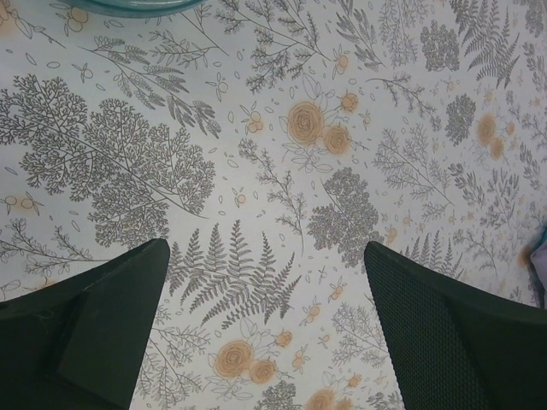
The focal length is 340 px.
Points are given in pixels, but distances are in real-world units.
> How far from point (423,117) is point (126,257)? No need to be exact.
370 millimeters
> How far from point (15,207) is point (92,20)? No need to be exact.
136 millimeters
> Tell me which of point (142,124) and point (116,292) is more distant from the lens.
point (142,124)
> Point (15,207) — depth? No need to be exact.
221 millimeters
